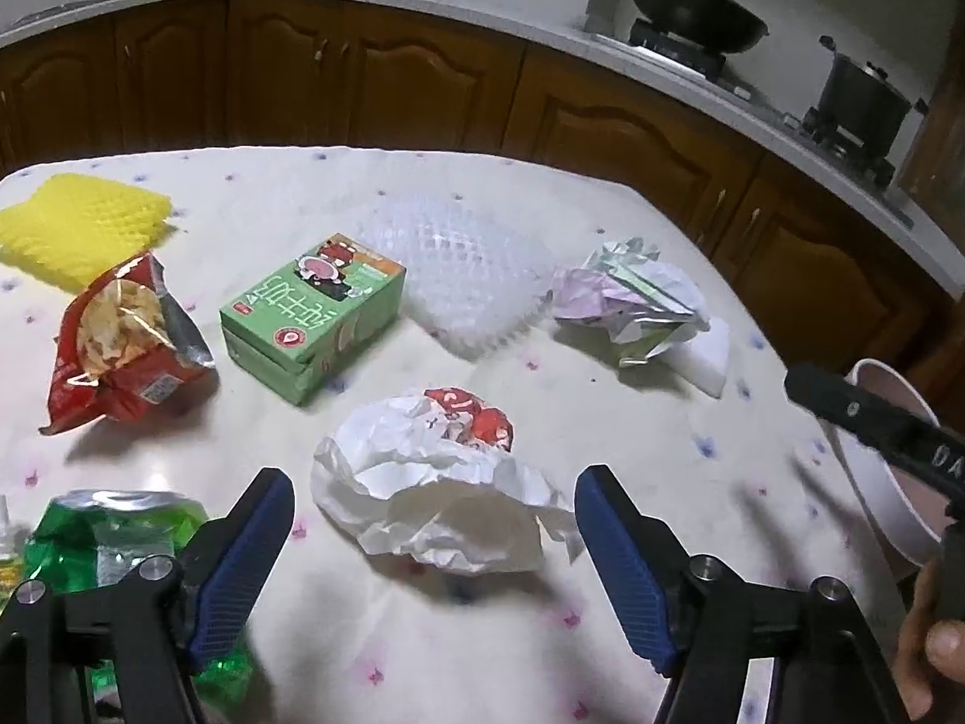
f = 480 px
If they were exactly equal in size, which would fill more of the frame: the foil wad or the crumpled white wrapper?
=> the crumpled white wrapper
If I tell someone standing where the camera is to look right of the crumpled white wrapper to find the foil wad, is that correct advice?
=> yes
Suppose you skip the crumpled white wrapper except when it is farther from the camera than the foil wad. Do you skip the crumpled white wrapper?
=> yes
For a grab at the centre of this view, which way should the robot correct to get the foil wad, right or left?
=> right
